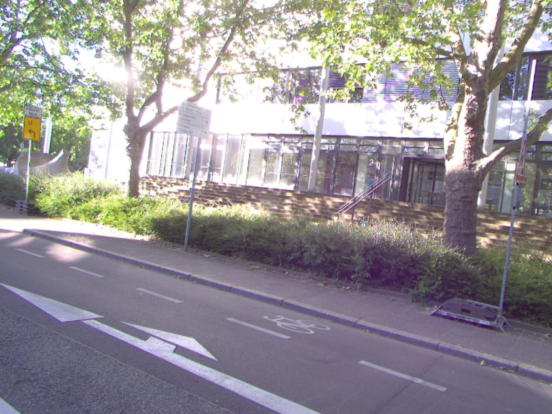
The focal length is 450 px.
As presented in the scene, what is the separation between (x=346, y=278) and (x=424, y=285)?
1.68 metres

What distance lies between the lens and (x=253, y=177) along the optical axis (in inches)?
1129

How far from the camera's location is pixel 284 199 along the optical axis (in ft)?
65.0

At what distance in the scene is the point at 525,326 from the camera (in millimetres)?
6910

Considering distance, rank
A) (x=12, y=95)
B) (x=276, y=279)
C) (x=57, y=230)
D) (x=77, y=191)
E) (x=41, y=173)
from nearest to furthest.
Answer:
(x=276, y=279) < (x=57, y=230) < (x=77, y=191) < (x=41, y=173) < (x=12, y=95)

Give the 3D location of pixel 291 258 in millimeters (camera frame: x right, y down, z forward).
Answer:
(359, 1084, 9867)

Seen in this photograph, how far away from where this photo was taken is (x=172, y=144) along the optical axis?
111 feet

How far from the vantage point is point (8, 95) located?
985 inches

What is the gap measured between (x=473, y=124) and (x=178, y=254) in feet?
23.7

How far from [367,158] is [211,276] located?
664 inches

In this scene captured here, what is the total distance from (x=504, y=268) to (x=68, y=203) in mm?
13088

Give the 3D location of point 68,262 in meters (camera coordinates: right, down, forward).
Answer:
(-3.90, 1.02, 8.98)

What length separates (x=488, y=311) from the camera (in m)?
6.80

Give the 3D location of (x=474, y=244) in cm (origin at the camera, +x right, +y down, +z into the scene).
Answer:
(380, 69, 830)

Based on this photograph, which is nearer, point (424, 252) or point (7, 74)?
point (424, 252)

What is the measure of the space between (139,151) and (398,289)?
950 centimetres

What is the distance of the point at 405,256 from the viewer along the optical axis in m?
8.31

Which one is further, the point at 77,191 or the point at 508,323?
the point at 77,191

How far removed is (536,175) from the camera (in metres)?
25.5

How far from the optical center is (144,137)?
49.5ft

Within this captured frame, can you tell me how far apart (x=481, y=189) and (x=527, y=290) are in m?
2.05

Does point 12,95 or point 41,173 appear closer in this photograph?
point 41,173

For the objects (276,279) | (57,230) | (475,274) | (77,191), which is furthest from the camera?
(77,191)
